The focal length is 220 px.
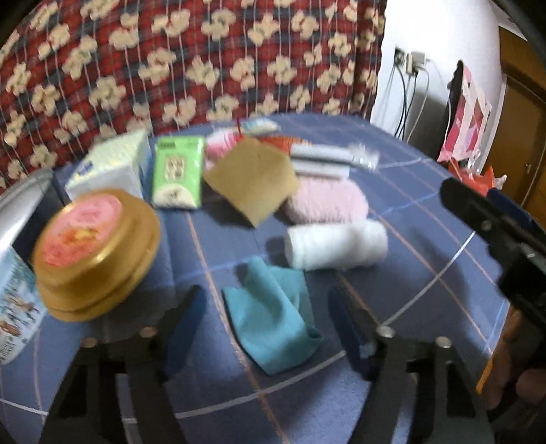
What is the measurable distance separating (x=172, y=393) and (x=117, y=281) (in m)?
0.07

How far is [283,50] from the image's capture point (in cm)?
39.0

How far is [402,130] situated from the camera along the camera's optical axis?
731 millimetres

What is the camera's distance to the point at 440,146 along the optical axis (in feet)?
2.08

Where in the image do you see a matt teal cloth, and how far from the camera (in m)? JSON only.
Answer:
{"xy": [272, 316], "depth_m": 0.122}

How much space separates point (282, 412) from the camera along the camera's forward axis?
0.08 meters

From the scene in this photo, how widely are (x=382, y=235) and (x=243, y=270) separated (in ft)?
0.36

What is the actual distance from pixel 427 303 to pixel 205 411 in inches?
7.09

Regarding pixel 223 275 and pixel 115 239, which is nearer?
pixel 115 239

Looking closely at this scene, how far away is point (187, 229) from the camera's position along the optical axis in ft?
0.60

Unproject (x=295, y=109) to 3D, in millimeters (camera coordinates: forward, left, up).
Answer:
(517, -62, 300)

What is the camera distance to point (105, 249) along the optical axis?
0.314 feet

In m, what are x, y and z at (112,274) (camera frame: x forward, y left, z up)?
(0.094, 0.090, -0.028)

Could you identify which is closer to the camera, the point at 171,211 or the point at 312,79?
the point at 171,211

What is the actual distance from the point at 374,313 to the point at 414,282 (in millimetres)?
56

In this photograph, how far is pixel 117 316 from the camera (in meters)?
0.11

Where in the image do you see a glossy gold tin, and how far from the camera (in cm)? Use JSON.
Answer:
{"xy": [95, 252], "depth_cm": 9.2}

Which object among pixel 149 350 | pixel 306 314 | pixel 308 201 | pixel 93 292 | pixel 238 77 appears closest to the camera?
pixel 149 350

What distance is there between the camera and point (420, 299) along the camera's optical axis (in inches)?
5.56
